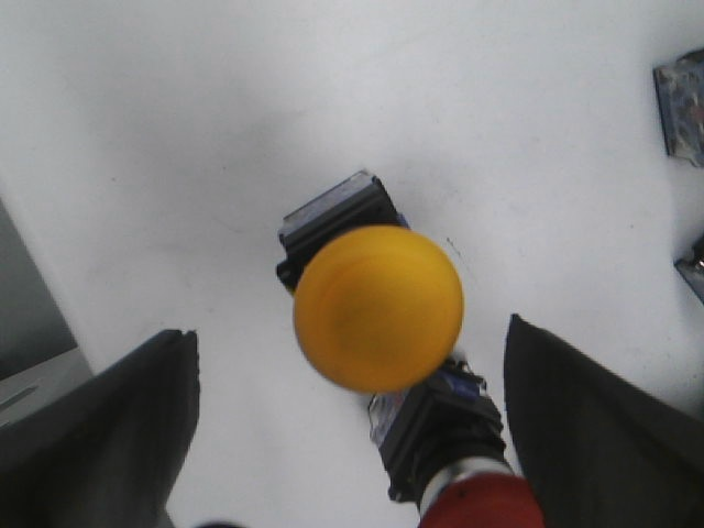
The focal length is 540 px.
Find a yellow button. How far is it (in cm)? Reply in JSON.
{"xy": [380, 305], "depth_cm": 11.6}
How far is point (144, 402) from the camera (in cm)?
9.0
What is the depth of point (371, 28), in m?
0.174
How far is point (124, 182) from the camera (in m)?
0.175
